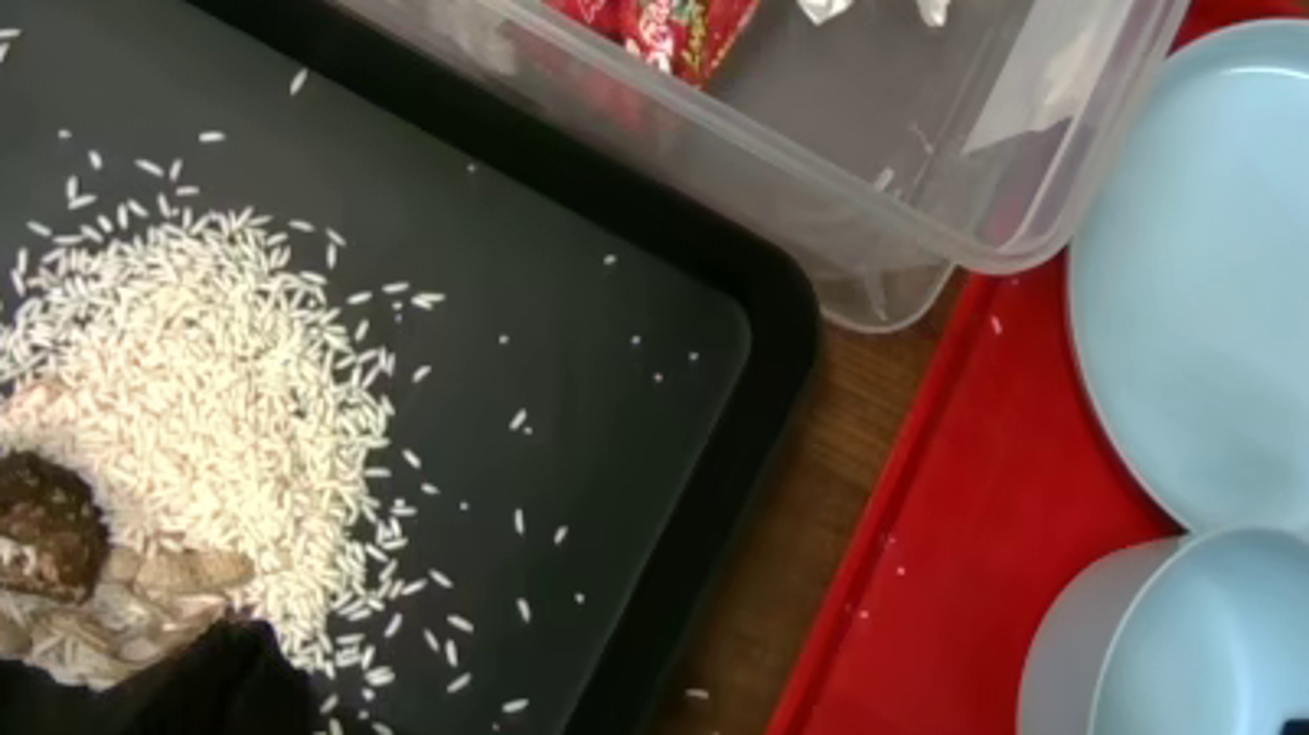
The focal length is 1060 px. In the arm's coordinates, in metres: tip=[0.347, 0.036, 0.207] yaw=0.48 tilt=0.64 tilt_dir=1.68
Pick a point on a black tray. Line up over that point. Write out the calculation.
Black tray: at (628, 321)
Spot straight below the gripper: (611, 516)
Error right in the picture ≈ 0.002 m
Error up in the picture ≈ 0.056 m
Picture right, in the arm's axes = (cos(yaw), sin(yaw)) = (cos(0.48), sin(0.48)) = (0.887, 0.462)
Picture up, in the arm's axes = (-sin(yaw), cos(yaw)) = (-0.462, 0.887)
Move = error right × picture right + error up × picture up = 0.002 × (0.887, 0.462) + 0.056 × (-0.462, 0.887) = (-0.024, 0.051) m
Goal = tip + move = (0.347, 0.036) + (-0.024, 0.051) = (0.323, 0.087) m
Length of the move = √((-0.024)² + 0.051²) = 0.056 m
Lined up before moving (within 0.02 m)? 0.056 ≥ 0.02, so no
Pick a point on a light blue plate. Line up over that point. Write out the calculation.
Light blue plate: at (1304, 305)
Spot straight below the gripper: (611, 516)
Error right in the picture ≈ 0.236 m
Error up in the picture ≈ 0.071 m
Picture right, in the arm's axes = (cos(yaw), sin(yaw)) = (cos(0.48), sin(0.48)) = (0.887, 0.462)
Picture up, in the arm's axes = (-sin(yaw), cos(yaw)) = (-0.462, 0.887)
Move = error right × picture right + error up × picture up = 0.236 × (0.887, 0.462) + 0.071 × (-0.462, 0.887) = (0.177, 0.172) m
Goal = tip + move = (0.347, 0.036) + (0.177, 0.172) = (0.524, 0.208) m
Length of the move = √(0.177² + 0.172²) = 0.247 m
Lined up before moving (within 0.02 m)? 0.247 ≥ 0.02, so no
